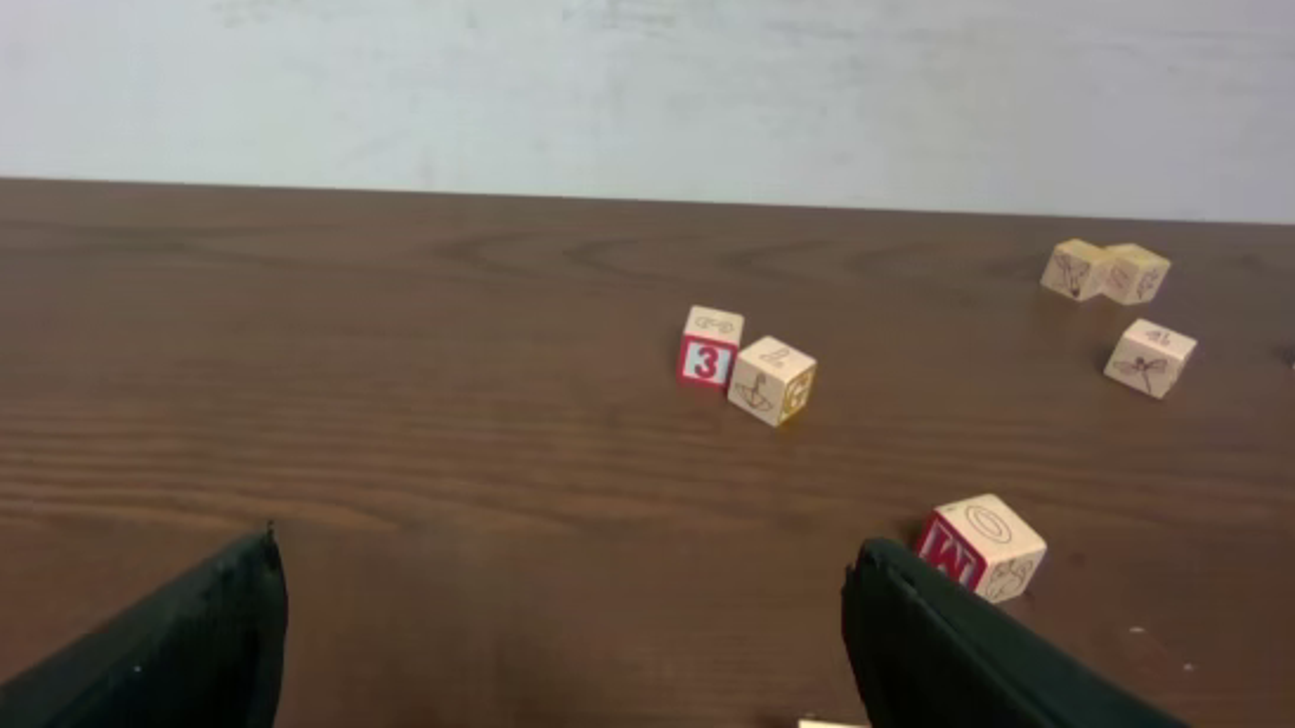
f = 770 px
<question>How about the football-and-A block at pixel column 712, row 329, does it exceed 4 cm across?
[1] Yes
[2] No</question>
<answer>2</answer>
